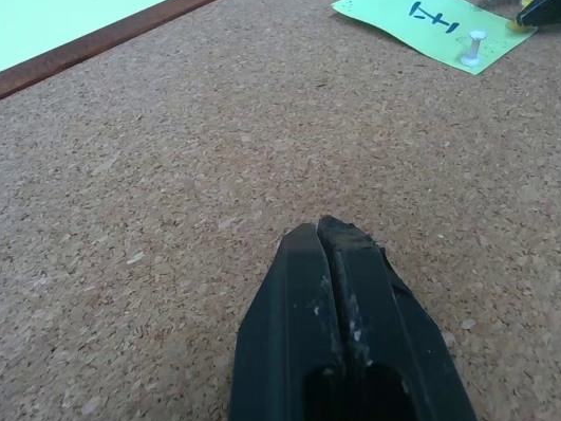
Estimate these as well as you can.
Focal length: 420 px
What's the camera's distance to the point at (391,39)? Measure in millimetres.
It's 171 mm away.
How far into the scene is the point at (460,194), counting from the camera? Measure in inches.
It's roughly 4.5 in from the lens.
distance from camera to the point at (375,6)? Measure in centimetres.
It's roughly 18.8 cm from the lens.
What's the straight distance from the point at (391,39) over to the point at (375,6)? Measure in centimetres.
2.9 cm or so.
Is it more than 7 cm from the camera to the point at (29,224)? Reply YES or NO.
YES
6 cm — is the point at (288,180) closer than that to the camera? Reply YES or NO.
NO
